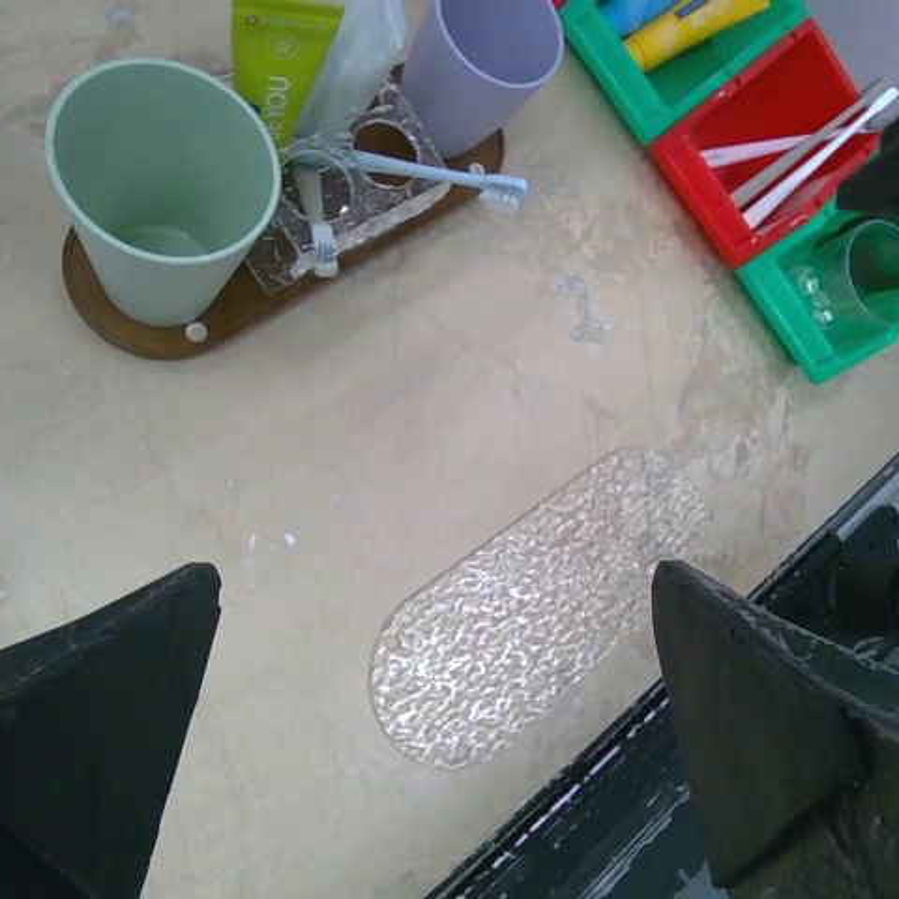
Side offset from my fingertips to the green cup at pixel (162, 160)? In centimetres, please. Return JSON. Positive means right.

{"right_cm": -14.0}

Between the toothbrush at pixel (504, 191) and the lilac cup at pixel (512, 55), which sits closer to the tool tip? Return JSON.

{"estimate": "toothbrush"}

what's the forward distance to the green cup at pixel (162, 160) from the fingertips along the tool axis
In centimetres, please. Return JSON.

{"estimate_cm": 25.9}

